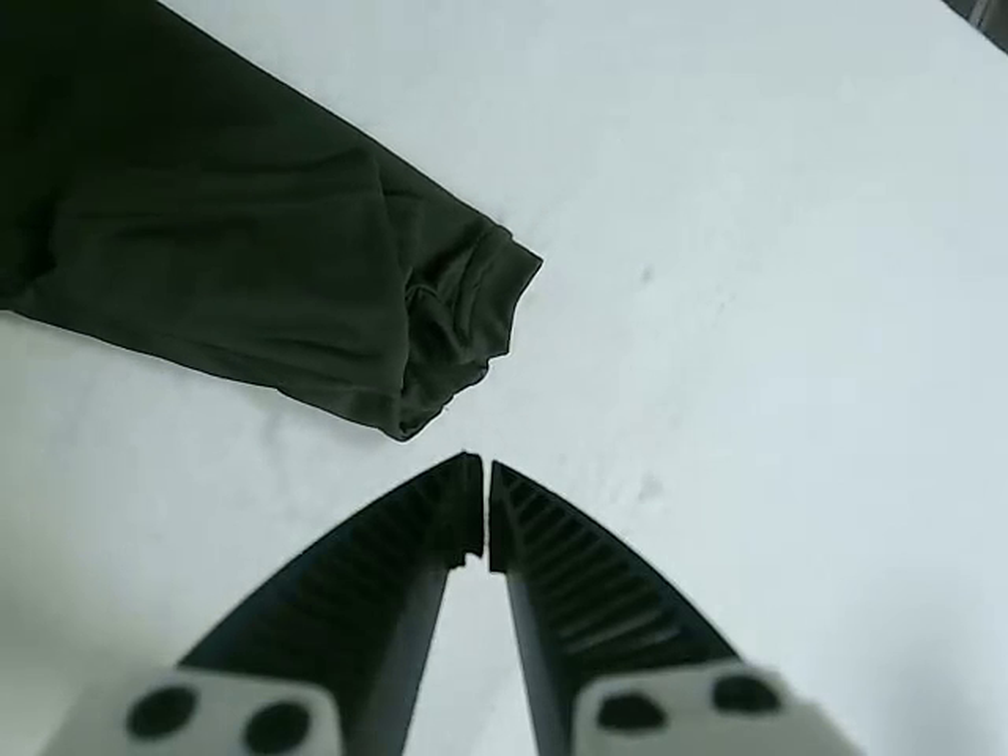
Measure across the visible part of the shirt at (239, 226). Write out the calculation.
Real size ≈ 12.2 cm
Opposite edges: (193, 368), (286, 85)
Apparent size = √((286 - 193)² + (368 - 85)²) = 298 px
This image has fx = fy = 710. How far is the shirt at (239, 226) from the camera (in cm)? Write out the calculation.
Distance = focal length · real size / apparent size = 710 · 12.2 / 298 = 29.1 cm
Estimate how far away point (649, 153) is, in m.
0.34
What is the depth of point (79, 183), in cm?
27.4
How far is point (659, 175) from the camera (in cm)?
33.8
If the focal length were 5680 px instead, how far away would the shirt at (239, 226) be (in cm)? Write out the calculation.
Distance = focal length · real size / apparent size = 5680 · 12.2 / 298 = 232.5 cm
